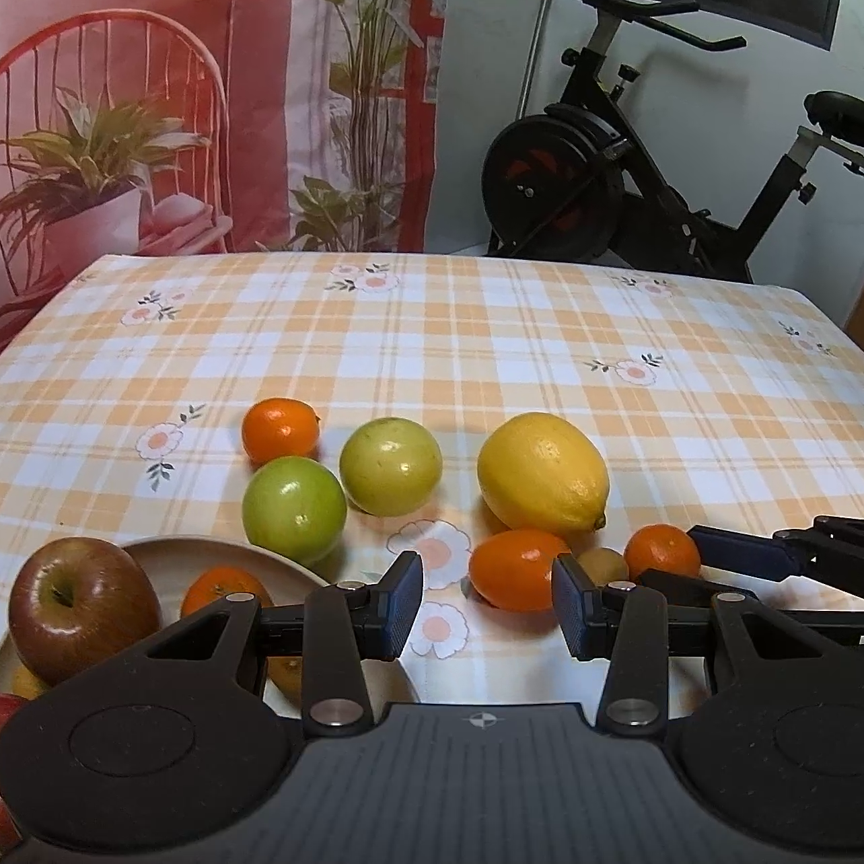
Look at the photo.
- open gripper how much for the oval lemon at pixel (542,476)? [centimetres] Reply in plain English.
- Measured across, the oval lemon at pixel (542,476) comes to 5.8 centimetres.
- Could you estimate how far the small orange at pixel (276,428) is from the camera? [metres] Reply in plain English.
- The distance from the camera to the small orange at pixel (276,428) is 0.233 metres.
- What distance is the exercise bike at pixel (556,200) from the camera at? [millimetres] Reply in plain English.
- The depth of the exercise bike at pixel (556,200) is 1249 millimetres.
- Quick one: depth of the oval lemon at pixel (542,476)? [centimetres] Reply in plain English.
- The distance from the camera to the oval lemon at pixel (542,476) is 20.7 centimetres.
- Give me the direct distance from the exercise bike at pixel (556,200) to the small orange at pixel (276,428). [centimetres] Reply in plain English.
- distance from the exercise bike at pixel (556,200) to the small orange at pixel (276,428) is roughly 124.9 centimetres
